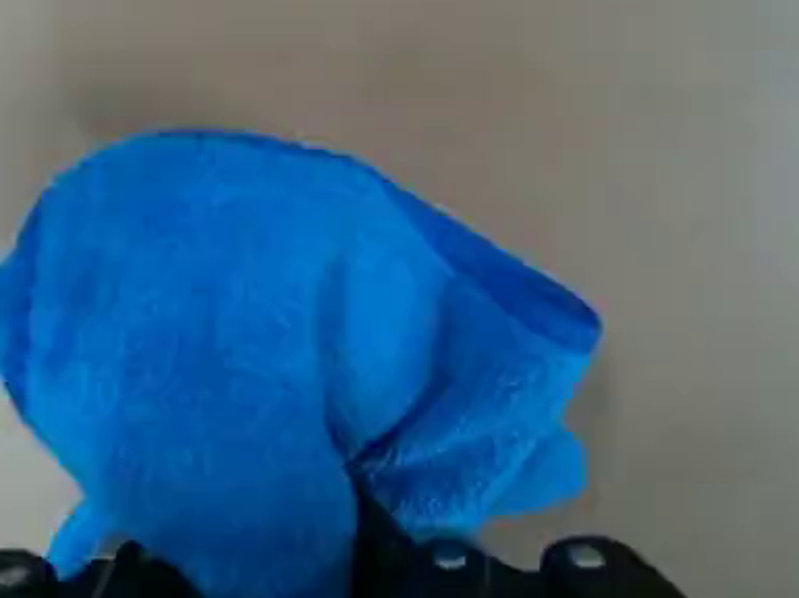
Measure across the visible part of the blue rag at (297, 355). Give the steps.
Physical size ≈ 7.1 cm
Edges: (136, 536), (432, 207)
Size in pixels = √((432 − 136)² + (536 − 207)²) = 443 px
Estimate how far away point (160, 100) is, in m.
0.168
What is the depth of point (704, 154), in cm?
17.6
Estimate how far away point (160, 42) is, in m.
0.165
